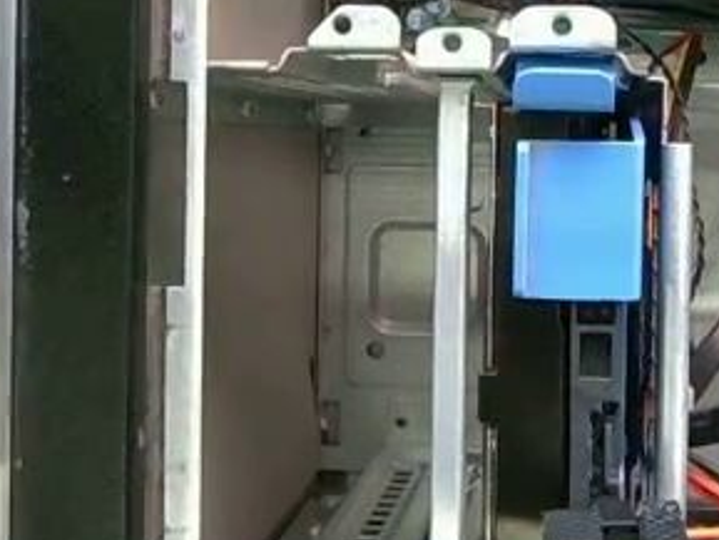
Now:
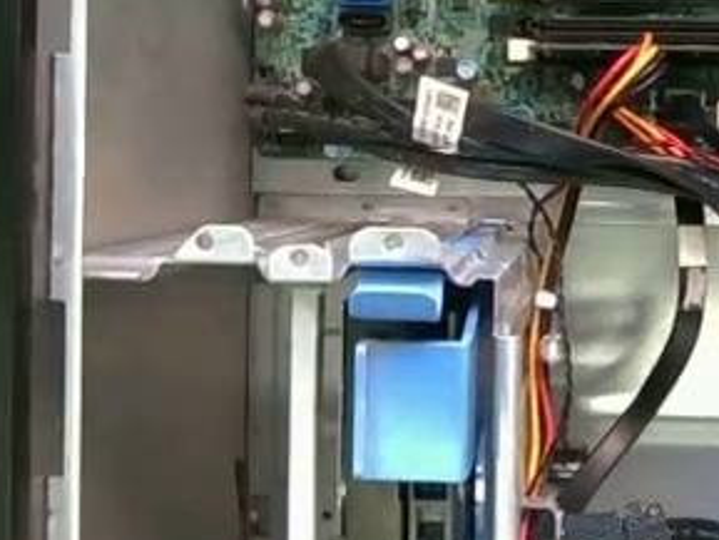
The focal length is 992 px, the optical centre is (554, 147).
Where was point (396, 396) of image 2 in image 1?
[562, 200]
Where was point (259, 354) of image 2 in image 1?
[330, 249]
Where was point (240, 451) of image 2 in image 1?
[311, 350]
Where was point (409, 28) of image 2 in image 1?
out of view
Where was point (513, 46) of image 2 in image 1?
out of view
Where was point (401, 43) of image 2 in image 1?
out of view
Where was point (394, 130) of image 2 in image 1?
out of view
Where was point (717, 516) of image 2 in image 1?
out of view
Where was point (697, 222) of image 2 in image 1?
out of view
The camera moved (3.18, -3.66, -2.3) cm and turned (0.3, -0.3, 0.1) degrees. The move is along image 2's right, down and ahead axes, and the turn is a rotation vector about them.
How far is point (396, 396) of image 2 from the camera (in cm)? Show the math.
In image 1: (562, 200)
Lens distortion: small
With the camera's turn undone = (562, 200) rotated by (-0.3, 0.3, -0.1) degrees = (567, 205)
Shift in y = 205 - 396 = -191 px
Pixels from centre = 205 - 147 = 58 px
Depth = (focal length * move down - pixels from centre * move ahead) / shift = (992 * (-3.66) - 58 * (-2.3)) / (-191) = (-3630.72 - (-133.4)) / (-191) = -3497.32 / (-191) = 18.3 cm
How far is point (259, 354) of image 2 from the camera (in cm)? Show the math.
In image 1: (330, 249)
Lens distortion: small
With the camera's turn undone = (330, 249) rotated by (-0.3, 0.3, -0.1) degrees = (336, 255)
Shift in y = 255 - 354 = -99 px
Pixels from centre = 255 - 147 = 108 px
Depth = (focal length * move down - pixels from centre * move ahead) / shift = (992 * (-3.66) - 108 * (-2.3)) / (-99) = (-3630.72 - (-248.4)) / (-99) = -3382.32 / (-99) = 34.2 cm
